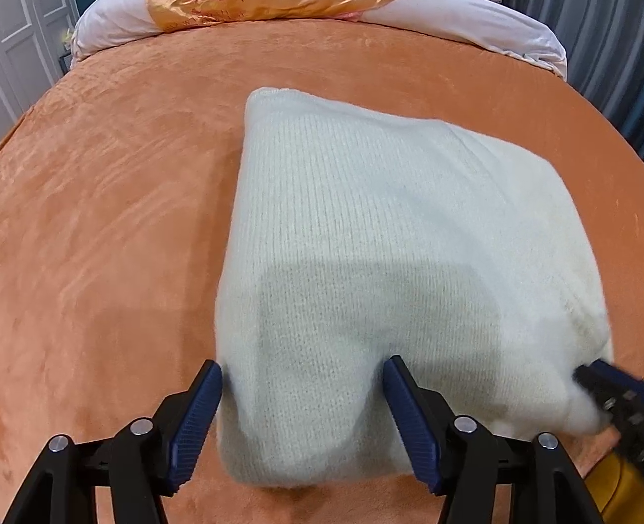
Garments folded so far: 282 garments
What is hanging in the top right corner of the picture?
A grey curtain
Range to the white knit sweater @ (380, 232)? No need to be exact.
about 13 cm
How far off is the point at (143, 409) from whoever took this picture? No need to be exact.
about 14 cm
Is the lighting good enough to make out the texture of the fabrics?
Yes, the scene is bright enough to show the fabric textures clearly, though a soft shadow falls across part of it.
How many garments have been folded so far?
So far, 282 garments have been folded.
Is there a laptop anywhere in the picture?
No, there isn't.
